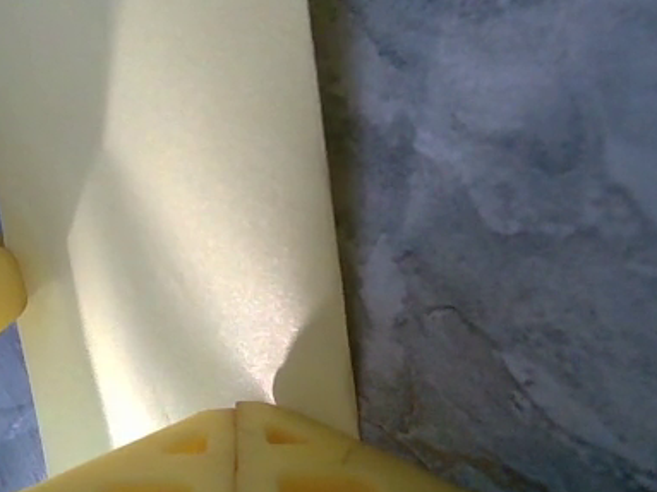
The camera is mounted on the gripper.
Input: State the distance between the gripper fingertips and the paper seen at [160, 66].
A) 9.3 cm
B) 2.9 cm
C) 5.2 cm
D) 1.6 cm
Output: C) 5.2 cm
